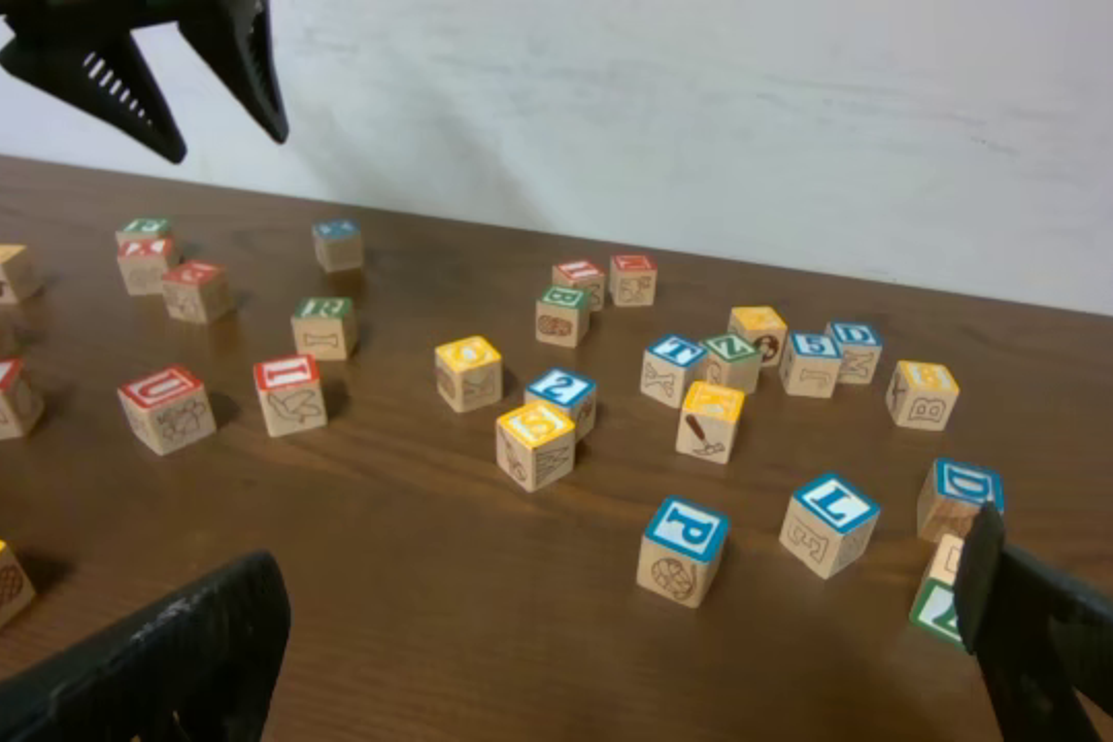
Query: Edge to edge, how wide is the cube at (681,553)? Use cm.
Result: 3.3
